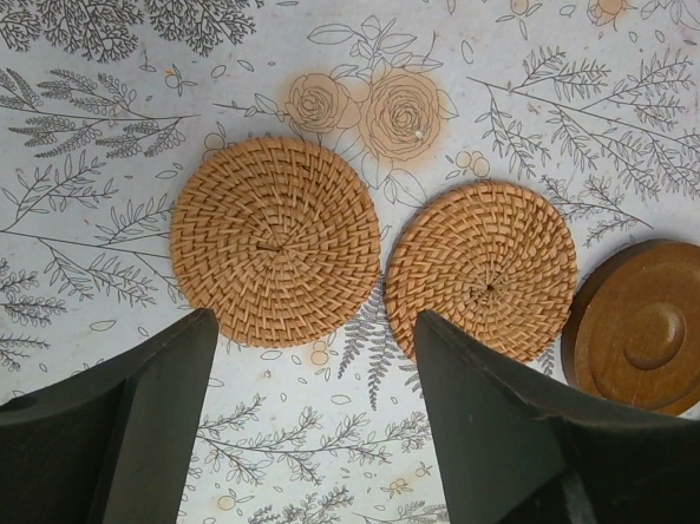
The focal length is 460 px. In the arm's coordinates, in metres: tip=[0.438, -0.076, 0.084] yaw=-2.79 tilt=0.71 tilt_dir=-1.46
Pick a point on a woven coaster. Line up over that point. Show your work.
Woven coaster: pixel (276, 233)
Spot straight below the gripper: (287, 274)
Offset right in the picture ≈ -0.004 m
Offset up in the picture ≈ 0.020 m
Picture right, in the arm's axes = (cos(yaw), sin(yaw)) = (cos(-2.79), sin(-2.79)) = (-0.939, -0.344)
Picture up, in the arm's axes = (-sin(yaw), cos(yaw)) = (0.344, -0.939)
Move = offset right × picture right + offset up × picture up = -0.004 × (-0.939, -0.344) + 0.020 × (0.344, -0.939) = (0.011, -0.017) m
New position = tip + move = (0.438, -0.076) + (0.011, -0.017) = (0.449, -0.093) m
Length of the move = √(0.011² + (-0.017)²) = 0.02025 m
Lined up already (within 0.02 m)? 0.02025 ≥ 0.02, so no
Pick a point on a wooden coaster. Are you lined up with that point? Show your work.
Wooden coaster: pixel (630, 344)
Spot straight below the gripper: (287, 274)
Offset right in the picture ≈ 0.195 m
Offset up in the picture ≈ -0.049 m
Picture right, in the arm's axes = (cos(yaw), sin(yaw)) = (cos(-2.79), sin(-2.79)) = (-0.939, -0.344)
Picture up, in the arm's axes = (-sin(yaw), cos(yaw)) = (0.344, -0.939)
Move = offset right × picture right + offset up × picture up = 0.195 × (-0.939, -0.344) + (-0.049) × (0.344, -0.939) = (-0.200, -0.021) m
New position = tip + move = (0.438, -0.076) + (-0.200, -0.021) = (0.238, -0.097) m
Length of the move = √((-0.200)² + (-0.021)²) = 0.201 m
Lined up (within 0.02 m)? 0.201 ≥ 0.02, so no
